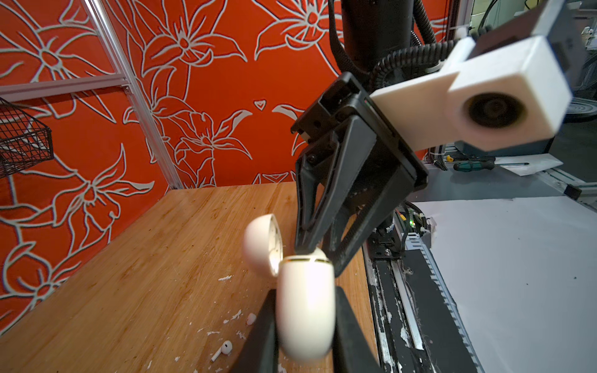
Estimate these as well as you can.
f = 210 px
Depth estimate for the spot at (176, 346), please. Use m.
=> Close to 0.347 m.
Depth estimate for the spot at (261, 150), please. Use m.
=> Close to 0.804 m.
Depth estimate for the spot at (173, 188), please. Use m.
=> Close to 0.893 m.
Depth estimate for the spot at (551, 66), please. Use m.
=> Close to 0.074 m.
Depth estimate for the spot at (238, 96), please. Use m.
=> Close to 0.719 m.
